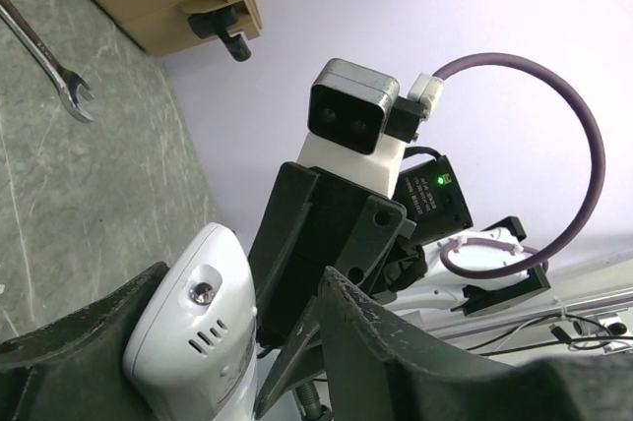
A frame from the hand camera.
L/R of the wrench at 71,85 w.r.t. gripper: Left
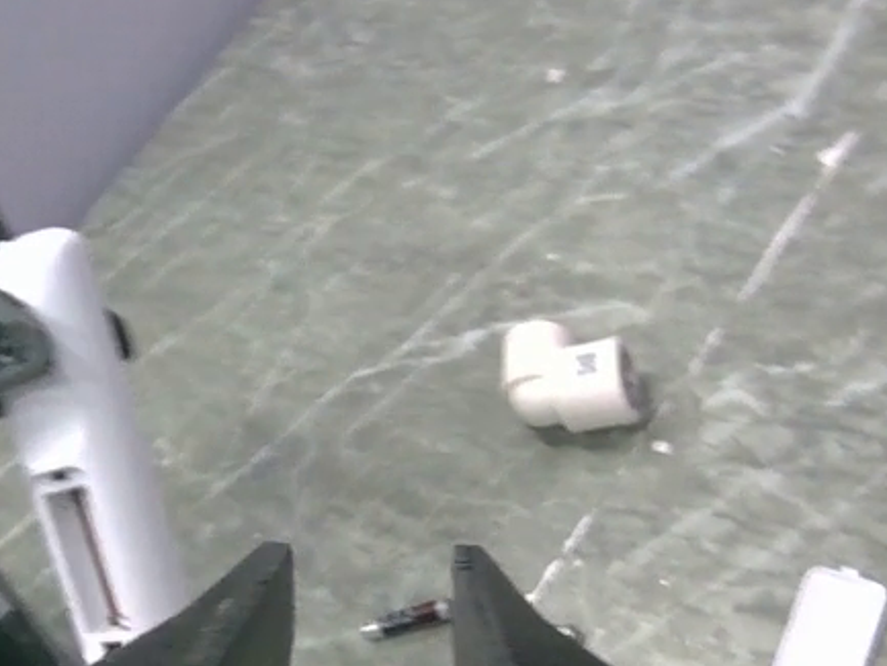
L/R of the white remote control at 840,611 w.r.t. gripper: Right
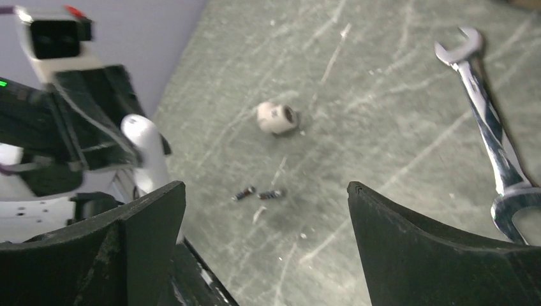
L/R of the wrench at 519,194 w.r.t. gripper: Right
